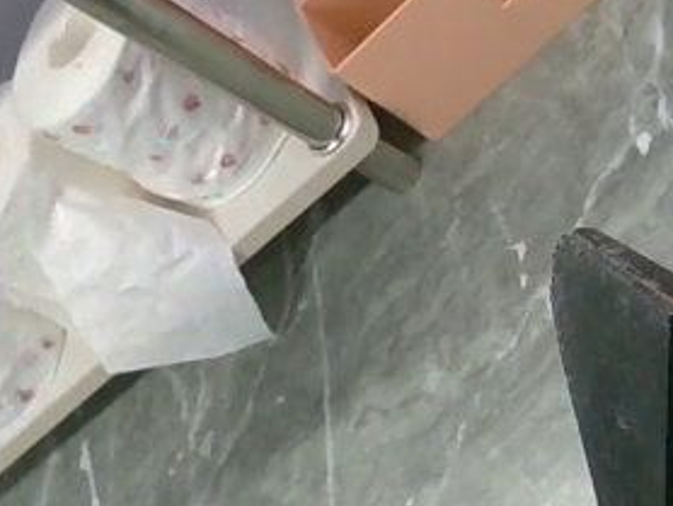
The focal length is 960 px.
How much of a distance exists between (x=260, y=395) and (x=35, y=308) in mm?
141

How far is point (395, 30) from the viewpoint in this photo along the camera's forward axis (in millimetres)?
459

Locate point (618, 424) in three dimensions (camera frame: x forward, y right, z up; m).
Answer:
(0.126, 0.036, -0.022)

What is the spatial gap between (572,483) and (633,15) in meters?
0.225

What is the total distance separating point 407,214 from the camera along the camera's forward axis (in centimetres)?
52.6

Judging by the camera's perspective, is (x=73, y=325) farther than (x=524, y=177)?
Yes

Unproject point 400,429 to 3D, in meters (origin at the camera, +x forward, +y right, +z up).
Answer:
(0.485, 0.031, -0.086)

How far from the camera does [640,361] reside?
0.118 metres

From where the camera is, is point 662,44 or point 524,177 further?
point 524,177

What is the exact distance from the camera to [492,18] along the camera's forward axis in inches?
18.64

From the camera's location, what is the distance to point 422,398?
18.97 inches

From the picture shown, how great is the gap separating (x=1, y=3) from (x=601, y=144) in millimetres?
506

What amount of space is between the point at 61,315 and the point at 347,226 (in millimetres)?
175

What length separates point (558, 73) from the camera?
48.9 centimetres

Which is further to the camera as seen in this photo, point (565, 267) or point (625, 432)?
point (565, 267)

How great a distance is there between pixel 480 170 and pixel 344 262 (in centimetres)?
9.6

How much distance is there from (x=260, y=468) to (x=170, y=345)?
0.274 ft

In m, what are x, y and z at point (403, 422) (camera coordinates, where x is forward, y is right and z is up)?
(0.486, 0.032, -0.082)

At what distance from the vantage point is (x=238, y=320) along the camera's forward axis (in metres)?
0.536

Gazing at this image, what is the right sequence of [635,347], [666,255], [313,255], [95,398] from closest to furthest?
1. [635,347]
2. [666,255]
3. [313,255]
4. [95,398]

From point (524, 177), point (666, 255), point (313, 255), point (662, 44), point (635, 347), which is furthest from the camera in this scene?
point (313, 255)

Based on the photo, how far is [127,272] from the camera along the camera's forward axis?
510 millimetres

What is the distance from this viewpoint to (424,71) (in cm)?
48.7
